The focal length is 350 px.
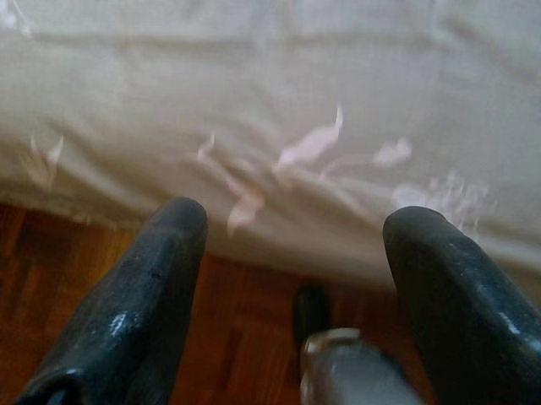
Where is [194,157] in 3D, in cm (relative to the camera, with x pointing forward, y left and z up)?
(28.6, 6.7, 3.9)

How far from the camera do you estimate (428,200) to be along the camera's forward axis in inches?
10.15

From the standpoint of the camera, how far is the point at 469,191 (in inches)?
10.00

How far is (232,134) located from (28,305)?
88.5cm

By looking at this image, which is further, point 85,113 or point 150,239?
point 85,113

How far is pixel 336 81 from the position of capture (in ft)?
0.898

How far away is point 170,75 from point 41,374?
0.924 ft

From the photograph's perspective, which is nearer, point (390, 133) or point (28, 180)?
point (390, 133)

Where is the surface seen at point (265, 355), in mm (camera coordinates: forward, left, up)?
(684, 18, -315)

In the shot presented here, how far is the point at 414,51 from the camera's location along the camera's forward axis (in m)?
0.268

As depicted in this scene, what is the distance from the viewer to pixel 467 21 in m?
0.267

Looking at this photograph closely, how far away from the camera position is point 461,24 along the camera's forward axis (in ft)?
0.876

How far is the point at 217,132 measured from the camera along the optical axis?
0.927 feet

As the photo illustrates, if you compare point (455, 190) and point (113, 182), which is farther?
point (113, 182)

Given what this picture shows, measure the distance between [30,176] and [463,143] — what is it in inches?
15.42

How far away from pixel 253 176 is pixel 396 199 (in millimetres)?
117

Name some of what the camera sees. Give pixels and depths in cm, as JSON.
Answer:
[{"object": "wooden floor", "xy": [245, 338], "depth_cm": 69.0}]

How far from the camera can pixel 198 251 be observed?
9.2cm
